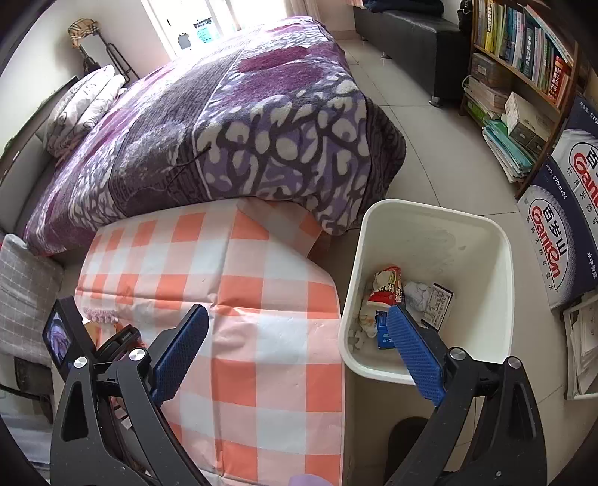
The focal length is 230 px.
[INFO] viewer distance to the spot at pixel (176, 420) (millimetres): 206
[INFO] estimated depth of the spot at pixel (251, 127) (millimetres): 306
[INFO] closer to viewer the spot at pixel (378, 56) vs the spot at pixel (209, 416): spot at pixel (209, 416)
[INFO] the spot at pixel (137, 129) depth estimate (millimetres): 410
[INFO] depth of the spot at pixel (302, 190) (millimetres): 342
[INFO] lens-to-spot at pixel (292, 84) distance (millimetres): 323
